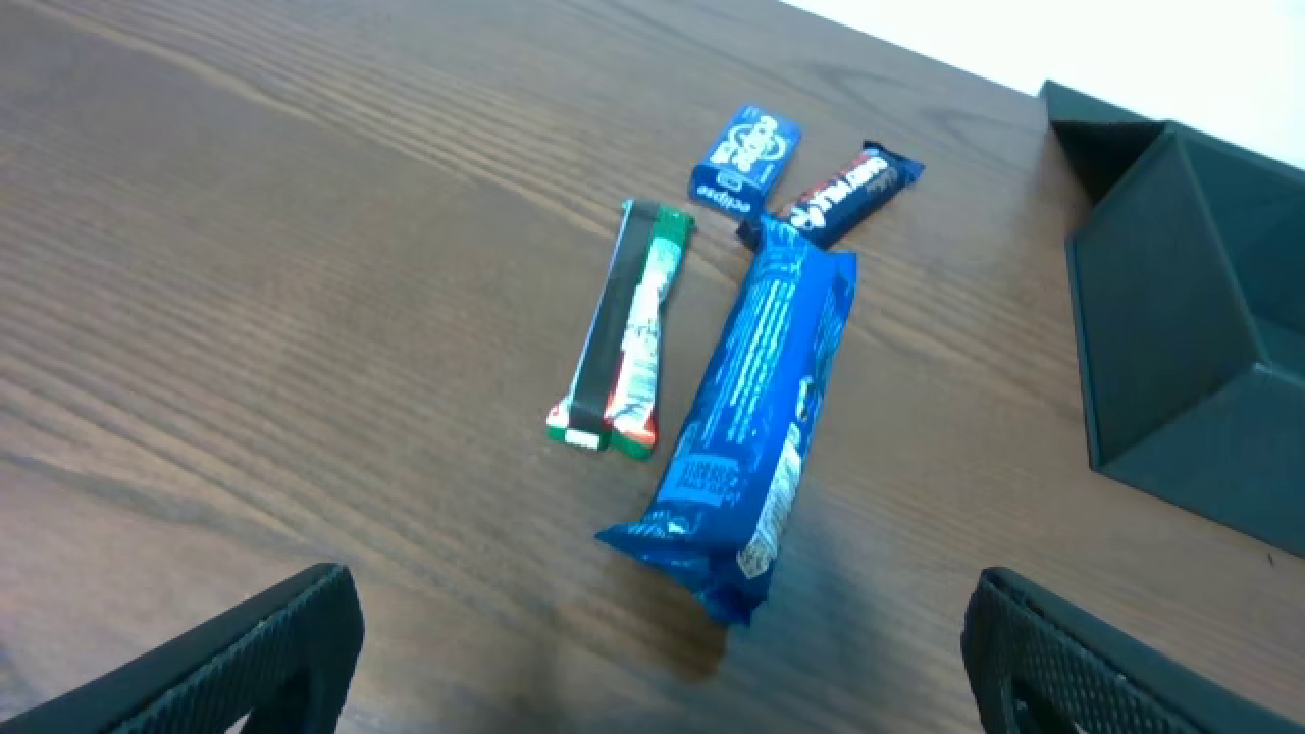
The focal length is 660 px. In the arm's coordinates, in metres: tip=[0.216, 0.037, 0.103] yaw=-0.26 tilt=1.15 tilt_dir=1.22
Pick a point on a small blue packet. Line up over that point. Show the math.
Small blue packet: at (708, 531)
Where the gripper would land: below the image
Error right in the image: about 0.033 m
Error up in the image: about 0.050 m
Image right, in the arm's axes = (cos(yaw), sin(yaw)) = (cos(-0.26), sin(-0.26)) = (0.966, -0.257)
Image up, in the arm's axes = (-sin(yaw), cos(yaw)) = (0.257, 0.966)
Move = error right * image right + error up * image up = 0.033 * (0.966, -0.257) + 0.050 * (0.257, 0.966) = (0.045, 0.040) m
Goal = tip + move = (0.216, 0.037) + (0.045, 0.040) = (0.261, 0.077) m
Distance to move = sqrt(0.045^2 + 0.040^2) = 0.060 m
Lined up before moving (within 0.02 m)? 0.060 >= 0.02, so no
